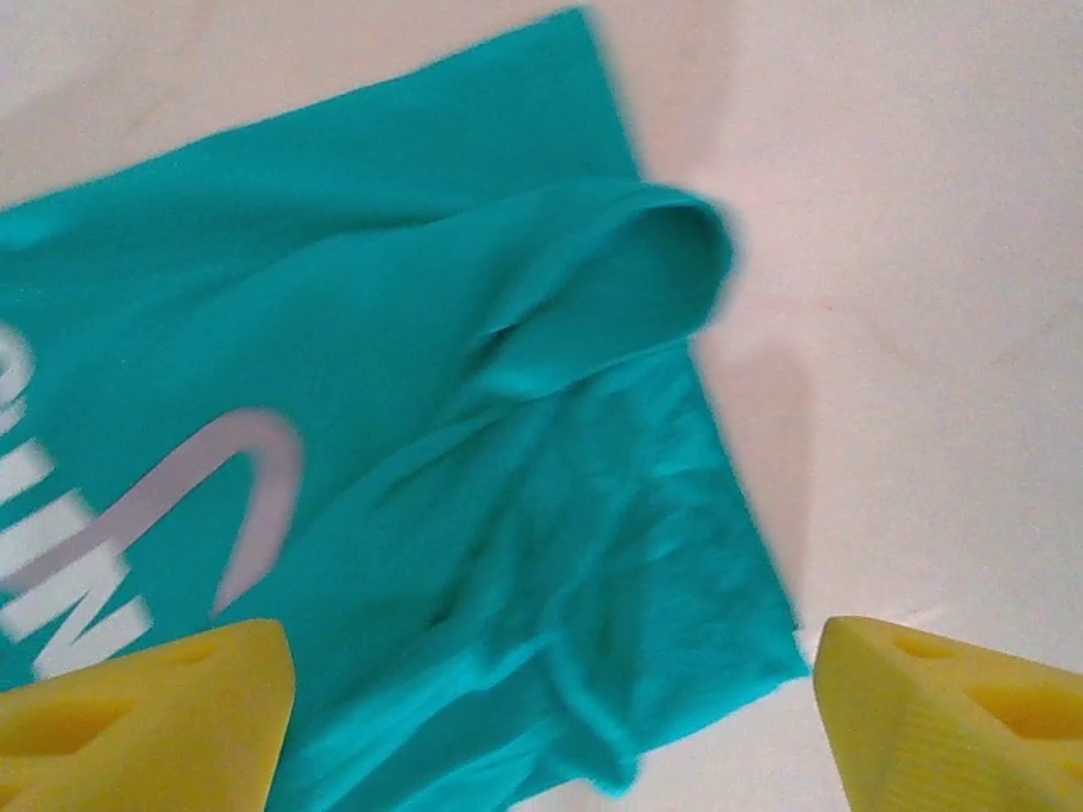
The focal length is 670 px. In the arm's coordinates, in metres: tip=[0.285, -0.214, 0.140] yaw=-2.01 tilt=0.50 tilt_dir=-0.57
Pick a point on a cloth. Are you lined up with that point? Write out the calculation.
Cloth: at (508, 508)
Going straight down, the gripper lands at: (529, 538)
Gap right in the image ≈ -0.006 m
Gap up in the image ≈ 0.009 m
Image right, in the arm's axes = (cos(yaw), sin(yaw)) = (cos(-2.01), sin(-2.01)) = (-0.425, -0.905)
Image up, in the arm's axes = (-sin(yaw), cos(yaw)) = (0.905, -0.425)
Move = gap right · image right + gap up · image up = -0.006 · (-0.425, -0.905) + 0.009 · (0.905, -0.425) = (0.011, 0.002) m
Goal = tip + move = (0.285, -0.214) + (0.011, 0.002) = (0.296, -0.212) m
Length of the move = √(0.011² + 0.002²) = 0.011 m
Lined up (within 0.02 m)? 0.011 < 0.02, so yes
